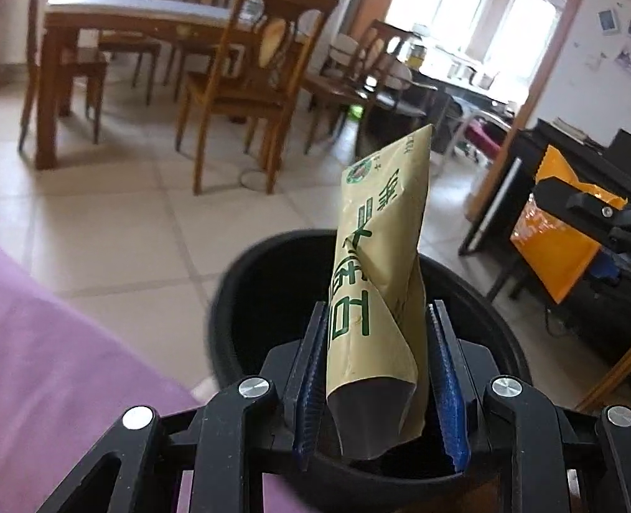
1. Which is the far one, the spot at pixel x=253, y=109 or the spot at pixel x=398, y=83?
Comparing the spot at pixel x=253, y=109 with the spot at pixel x=398, y=83, the object at greater depth is the spot at pixel x=398, y=83.
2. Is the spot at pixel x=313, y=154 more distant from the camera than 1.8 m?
Yep
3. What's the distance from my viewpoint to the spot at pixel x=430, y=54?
By my estimate, the spot at pixel x=430, y=54 is 3.40 m from the camera.
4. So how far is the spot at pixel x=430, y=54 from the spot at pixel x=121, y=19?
Going straight from the spot at pixel x=430, y=54 to the spot at pixel x=121, y=19 covers 3.07 m.
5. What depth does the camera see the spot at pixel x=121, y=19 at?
The spot at pixel x=121, y=19 is at a depth of 1.35 m.
